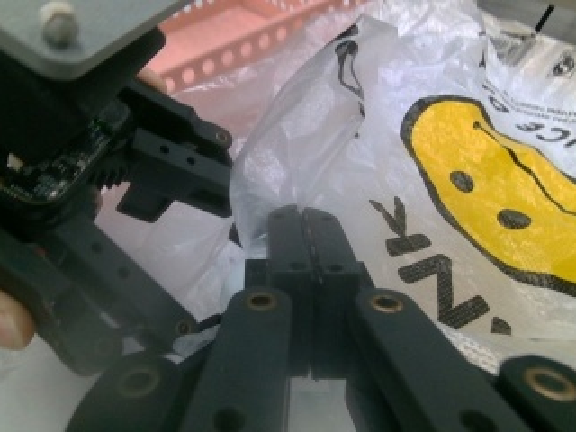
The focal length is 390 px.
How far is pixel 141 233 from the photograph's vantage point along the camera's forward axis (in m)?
0.25

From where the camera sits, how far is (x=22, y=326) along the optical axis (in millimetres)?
76

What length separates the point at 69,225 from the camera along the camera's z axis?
87 millimetres

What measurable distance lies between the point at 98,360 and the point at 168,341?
0.051 ft

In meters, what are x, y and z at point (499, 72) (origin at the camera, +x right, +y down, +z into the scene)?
(0.136, -0.093, 0.260)

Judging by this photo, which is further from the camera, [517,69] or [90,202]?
[517,69]

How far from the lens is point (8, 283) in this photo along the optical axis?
0.07 meters

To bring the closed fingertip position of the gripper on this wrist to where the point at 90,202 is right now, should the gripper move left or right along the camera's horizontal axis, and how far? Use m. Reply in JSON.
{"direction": "left", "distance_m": 0.053}

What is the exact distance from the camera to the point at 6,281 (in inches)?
2.93

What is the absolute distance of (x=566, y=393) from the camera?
0.210ft

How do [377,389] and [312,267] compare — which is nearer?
[377,389]

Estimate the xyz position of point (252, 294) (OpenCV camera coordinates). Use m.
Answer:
(-0.008, 0.017, 0.086)

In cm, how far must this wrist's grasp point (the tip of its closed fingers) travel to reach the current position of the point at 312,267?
1.6

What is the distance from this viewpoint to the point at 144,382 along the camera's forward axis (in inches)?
2.48

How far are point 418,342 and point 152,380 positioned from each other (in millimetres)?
47

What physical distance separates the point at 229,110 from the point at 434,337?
0.740ft

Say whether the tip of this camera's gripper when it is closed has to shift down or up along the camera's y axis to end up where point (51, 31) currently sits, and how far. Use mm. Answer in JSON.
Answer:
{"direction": "up", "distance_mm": 35}

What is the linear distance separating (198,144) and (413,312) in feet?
0.35

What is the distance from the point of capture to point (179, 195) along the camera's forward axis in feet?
0.49

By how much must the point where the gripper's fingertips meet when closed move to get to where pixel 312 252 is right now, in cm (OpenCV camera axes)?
(0.5, 0.3, -0.7)

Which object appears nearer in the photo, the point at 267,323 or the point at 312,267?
the point at 267,323

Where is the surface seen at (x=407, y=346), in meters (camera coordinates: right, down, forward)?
(0.021, 0.023, 0.071)

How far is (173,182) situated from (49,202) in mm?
64

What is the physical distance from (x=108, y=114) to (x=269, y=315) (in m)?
0.07

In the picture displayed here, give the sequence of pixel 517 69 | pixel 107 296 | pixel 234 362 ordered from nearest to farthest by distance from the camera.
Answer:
pixel 234 362 → pixel 107 296 → pixel 517 69

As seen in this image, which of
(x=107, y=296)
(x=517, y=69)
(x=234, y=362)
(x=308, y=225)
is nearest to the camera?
(x=234, y=362)

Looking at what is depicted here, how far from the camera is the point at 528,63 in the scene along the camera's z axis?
262mm
